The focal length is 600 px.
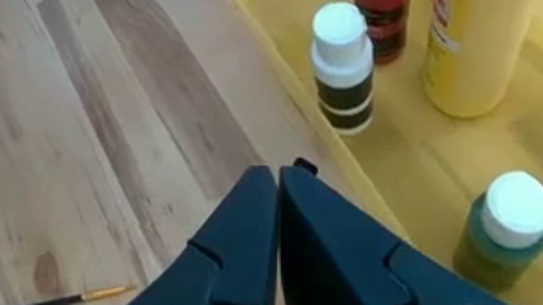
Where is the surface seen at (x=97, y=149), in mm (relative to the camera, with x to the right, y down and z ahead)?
(-121, -2, 411)

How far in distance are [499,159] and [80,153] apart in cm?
27.0

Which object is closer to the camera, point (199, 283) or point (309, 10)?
point (199, 283)

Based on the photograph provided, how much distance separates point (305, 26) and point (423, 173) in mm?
135

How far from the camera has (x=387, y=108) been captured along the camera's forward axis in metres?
0.395

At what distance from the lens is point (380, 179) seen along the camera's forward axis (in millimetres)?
376

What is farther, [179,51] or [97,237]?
[179,51]

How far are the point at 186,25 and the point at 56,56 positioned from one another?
0.105 m

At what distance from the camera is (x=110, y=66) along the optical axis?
44.0 centimetres

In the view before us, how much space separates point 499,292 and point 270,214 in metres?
0.281

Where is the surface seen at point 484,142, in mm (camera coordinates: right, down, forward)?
(128, -7, 377)

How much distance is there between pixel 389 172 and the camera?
37.7 centimetres

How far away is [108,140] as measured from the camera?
414 mm

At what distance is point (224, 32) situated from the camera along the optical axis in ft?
1.442

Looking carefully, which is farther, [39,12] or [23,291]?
[39,12]

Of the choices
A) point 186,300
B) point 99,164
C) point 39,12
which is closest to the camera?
point 186,300

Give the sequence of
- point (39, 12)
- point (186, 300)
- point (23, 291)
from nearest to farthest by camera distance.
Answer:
point (186, 300)
point (23, 291)
point (39, 12)

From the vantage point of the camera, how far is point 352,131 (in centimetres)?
38.4

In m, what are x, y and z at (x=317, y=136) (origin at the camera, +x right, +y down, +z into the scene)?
(0.028, -0.011, 0.392)

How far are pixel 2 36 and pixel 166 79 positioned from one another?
0.507ft

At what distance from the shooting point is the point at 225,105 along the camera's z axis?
1.353 feet

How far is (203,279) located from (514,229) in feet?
0.705

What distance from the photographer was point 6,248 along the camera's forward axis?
38.9cm
